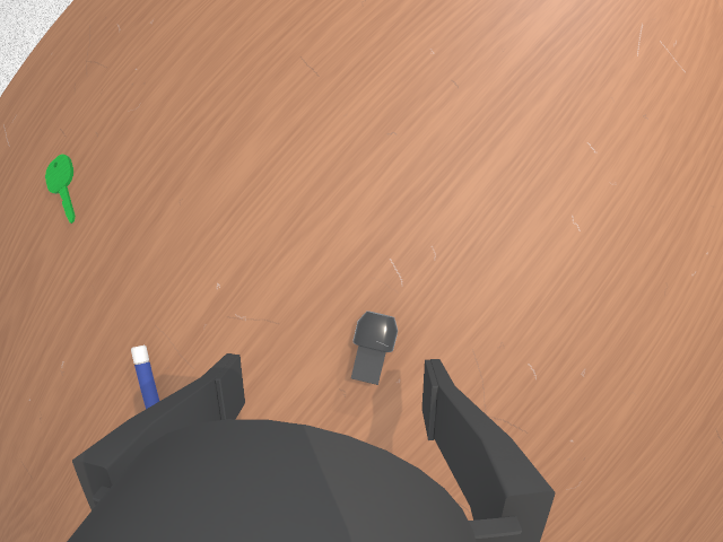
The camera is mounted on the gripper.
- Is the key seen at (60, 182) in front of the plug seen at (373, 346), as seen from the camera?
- No
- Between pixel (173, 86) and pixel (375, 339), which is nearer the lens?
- Pixel (375, 339)
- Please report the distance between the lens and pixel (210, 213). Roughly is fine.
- 22 centimetres
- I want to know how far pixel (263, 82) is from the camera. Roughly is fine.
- 23 centimetres
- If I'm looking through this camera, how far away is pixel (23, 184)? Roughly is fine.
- 24 centimetres
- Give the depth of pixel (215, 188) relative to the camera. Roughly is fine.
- 23 centimetres
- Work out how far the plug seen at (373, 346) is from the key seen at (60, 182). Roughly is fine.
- 24 centimetres
